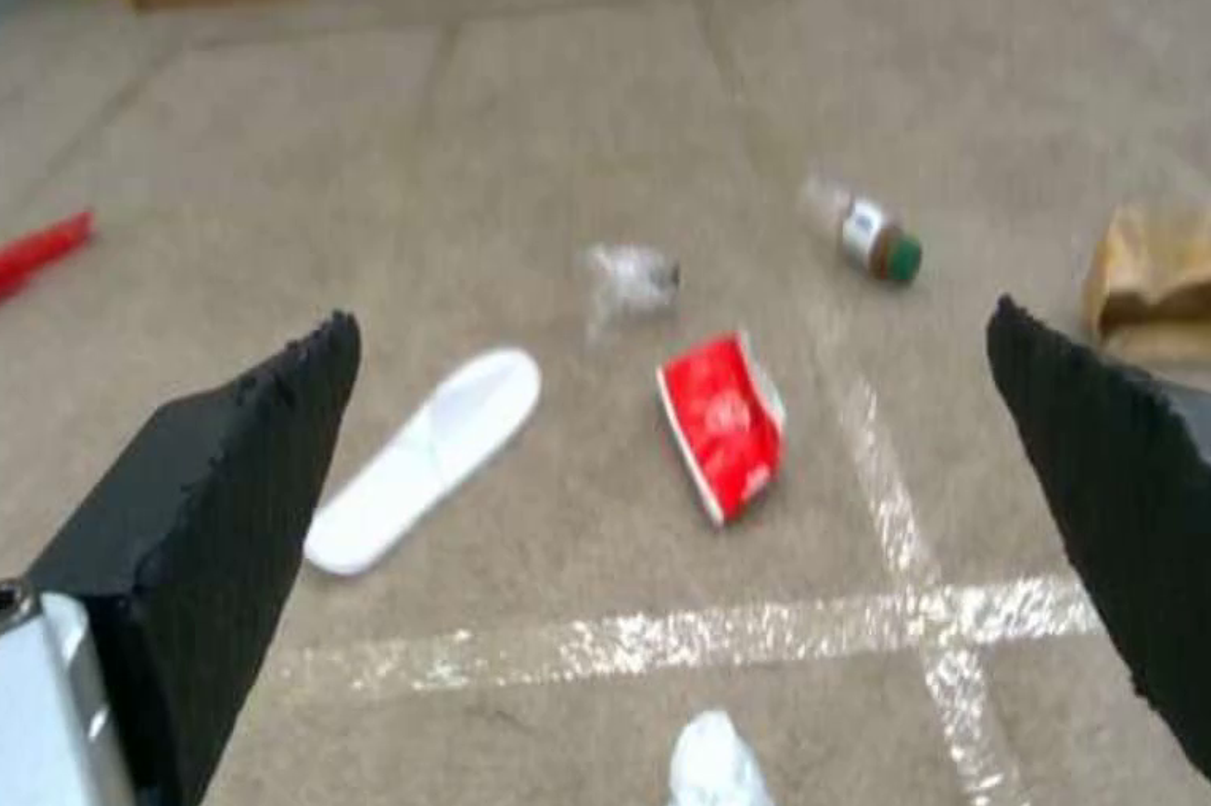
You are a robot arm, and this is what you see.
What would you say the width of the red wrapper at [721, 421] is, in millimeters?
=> About 102 millimeters.
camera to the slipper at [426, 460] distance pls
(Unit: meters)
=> About 0.759 meters.
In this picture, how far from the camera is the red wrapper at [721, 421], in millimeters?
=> About 735 millimeters.
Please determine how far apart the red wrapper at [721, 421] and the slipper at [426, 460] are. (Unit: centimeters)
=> About 28.9 centimeters.
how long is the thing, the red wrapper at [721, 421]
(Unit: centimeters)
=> About 15.2 centimeters.
